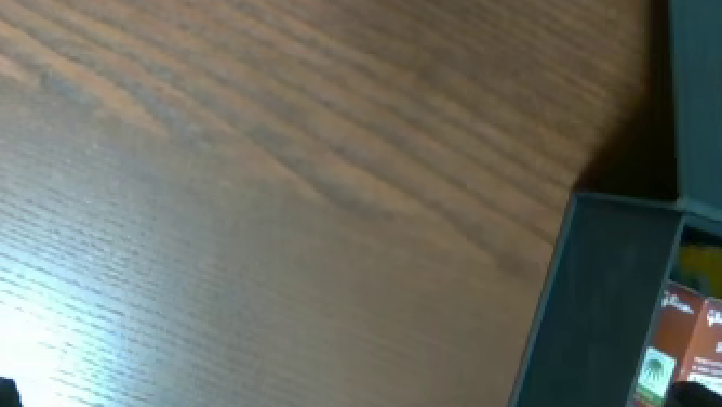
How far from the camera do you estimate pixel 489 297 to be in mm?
338

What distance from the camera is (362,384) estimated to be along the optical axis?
1.087ft

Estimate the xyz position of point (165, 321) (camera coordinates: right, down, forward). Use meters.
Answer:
(-0.087, 0.052, 0.312)

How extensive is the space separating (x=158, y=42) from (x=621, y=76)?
0.711ft

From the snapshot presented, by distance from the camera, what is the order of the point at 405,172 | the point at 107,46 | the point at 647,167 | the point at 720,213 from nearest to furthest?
1. the point at 720,213
2. the point at 107,46
3. the point at 405,172
4. the point at 647,167

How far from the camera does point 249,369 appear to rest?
12.64 inches

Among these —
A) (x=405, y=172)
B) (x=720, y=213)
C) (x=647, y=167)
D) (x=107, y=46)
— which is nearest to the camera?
(x=720, y=213)

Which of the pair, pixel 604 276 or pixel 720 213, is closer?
pixel 720 213

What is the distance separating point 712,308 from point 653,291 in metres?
0.038

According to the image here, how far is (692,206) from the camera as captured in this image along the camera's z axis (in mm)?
259

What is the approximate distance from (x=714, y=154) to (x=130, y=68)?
0.239m

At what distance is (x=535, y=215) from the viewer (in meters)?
0.338

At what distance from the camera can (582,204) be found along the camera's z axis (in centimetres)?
33.0

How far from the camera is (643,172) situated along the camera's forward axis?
34.6 centimetres

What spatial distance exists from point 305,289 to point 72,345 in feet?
0.345

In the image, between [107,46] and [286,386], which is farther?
[286,386]

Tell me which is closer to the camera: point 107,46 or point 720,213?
point 720,213

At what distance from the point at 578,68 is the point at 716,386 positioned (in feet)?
0.492

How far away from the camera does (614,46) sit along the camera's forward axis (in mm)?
337

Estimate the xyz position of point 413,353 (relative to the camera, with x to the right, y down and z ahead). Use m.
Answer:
(0.024, 0.070, 0.334)

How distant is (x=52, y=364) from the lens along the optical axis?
0.305 meters

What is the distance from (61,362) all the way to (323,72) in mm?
172

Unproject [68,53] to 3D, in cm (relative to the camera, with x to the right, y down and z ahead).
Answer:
(-12.5, -6.4, 29.3)
